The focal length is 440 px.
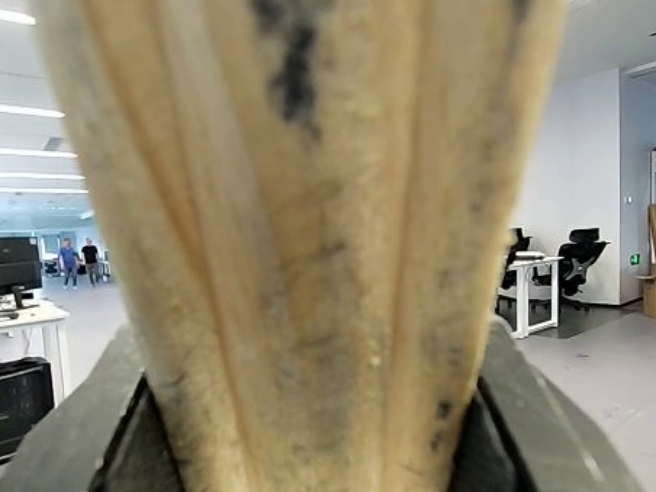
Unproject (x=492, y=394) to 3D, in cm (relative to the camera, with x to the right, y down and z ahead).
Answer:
(2.2, 2.0, 6.0)

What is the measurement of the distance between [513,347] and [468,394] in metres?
0.01

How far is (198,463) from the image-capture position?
0.07 metres

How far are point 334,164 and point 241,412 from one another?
3.7 centimetres

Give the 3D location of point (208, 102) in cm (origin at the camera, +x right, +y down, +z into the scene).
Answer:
(-1.3, -1.5, 4.9)

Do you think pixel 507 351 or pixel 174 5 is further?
pixel 507 351

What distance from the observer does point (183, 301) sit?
5.6cm

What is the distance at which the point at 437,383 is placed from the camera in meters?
0.06

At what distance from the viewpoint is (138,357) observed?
2.59 inches

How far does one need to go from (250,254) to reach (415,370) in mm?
27

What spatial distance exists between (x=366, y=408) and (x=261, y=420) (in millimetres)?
15

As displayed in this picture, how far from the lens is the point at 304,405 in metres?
0.06

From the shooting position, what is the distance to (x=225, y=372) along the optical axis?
0.194 feet

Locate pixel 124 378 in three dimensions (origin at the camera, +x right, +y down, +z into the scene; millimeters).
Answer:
(-30, 19, 62)

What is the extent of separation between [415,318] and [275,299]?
18 millimetres

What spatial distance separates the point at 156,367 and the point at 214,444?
0.60 inches

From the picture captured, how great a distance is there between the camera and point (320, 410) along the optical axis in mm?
59

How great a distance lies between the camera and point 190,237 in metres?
0.05

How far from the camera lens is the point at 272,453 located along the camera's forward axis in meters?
0.06
